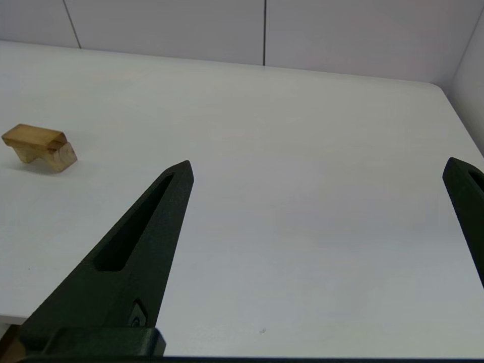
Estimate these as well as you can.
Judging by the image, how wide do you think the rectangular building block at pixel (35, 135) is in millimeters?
40 mm.
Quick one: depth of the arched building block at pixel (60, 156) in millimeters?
382 mm.
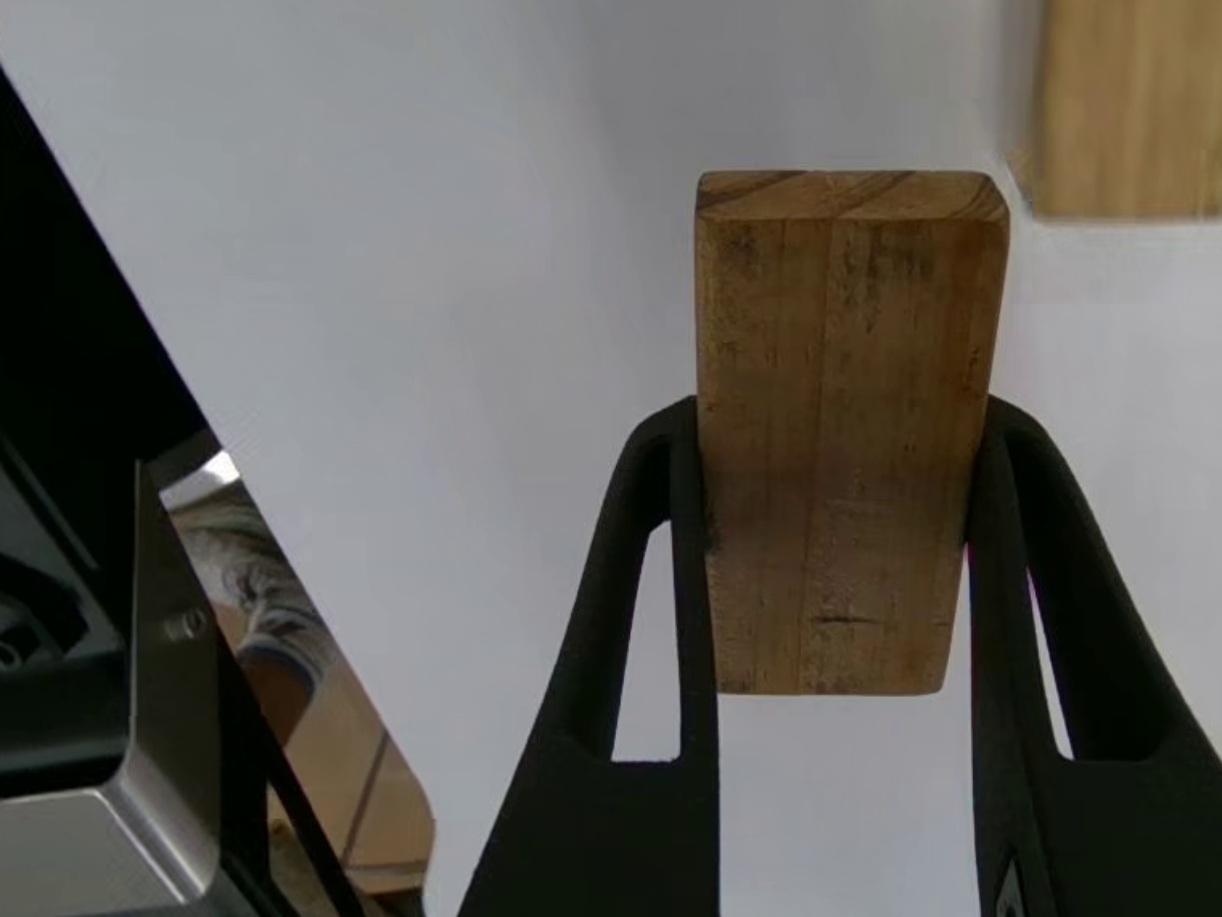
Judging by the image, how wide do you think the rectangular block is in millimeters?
32 mm.
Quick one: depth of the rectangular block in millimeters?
119 mm.
